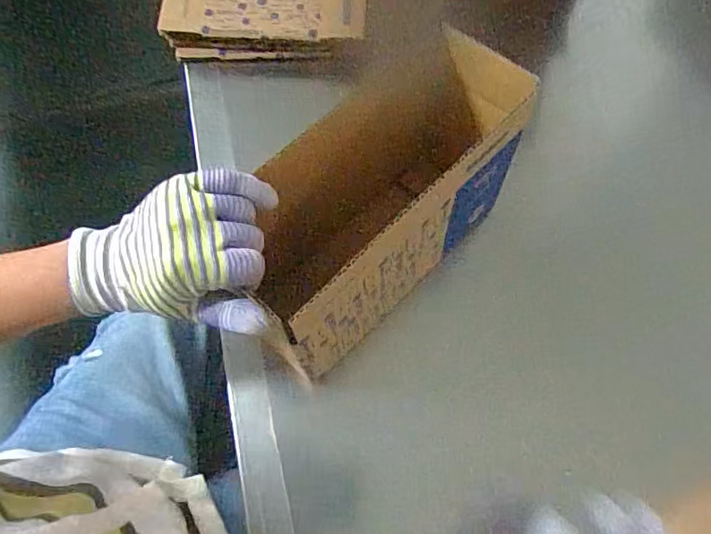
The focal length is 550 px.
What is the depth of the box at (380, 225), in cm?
43.2
